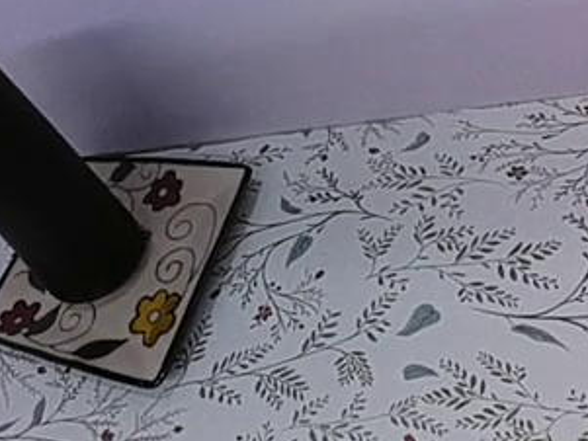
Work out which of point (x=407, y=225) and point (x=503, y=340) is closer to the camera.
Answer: Looks like point (x=503, y=340).
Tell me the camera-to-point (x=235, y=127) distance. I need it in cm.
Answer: 60.8 cm.
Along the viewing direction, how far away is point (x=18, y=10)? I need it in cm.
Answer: Looks like 52.3 cm.
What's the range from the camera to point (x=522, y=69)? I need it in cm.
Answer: The camera is 50.9 cm from point (x=522, y=69).
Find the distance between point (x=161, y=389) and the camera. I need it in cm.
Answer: The camera is 47.8 cm from point (x=161, y=389).
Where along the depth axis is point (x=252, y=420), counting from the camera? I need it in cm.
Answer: Roughly 44.2 cm from the viewpoint.
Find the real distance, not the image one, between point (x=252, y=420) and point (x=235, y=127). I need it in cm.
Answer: I get 27.9 cm.
